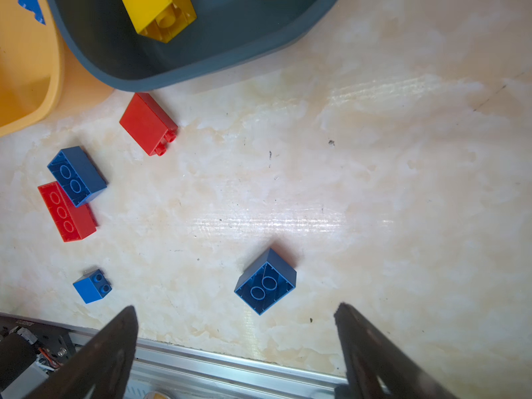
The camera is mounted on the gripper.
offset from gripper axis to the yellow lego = left: 0.047 metres; up: 0.115 metres
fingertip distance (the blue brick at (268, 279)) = 0.111 metres
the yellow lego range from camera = 0.143 metres
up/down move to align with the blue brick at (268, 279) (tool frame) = down: 0.067 metres
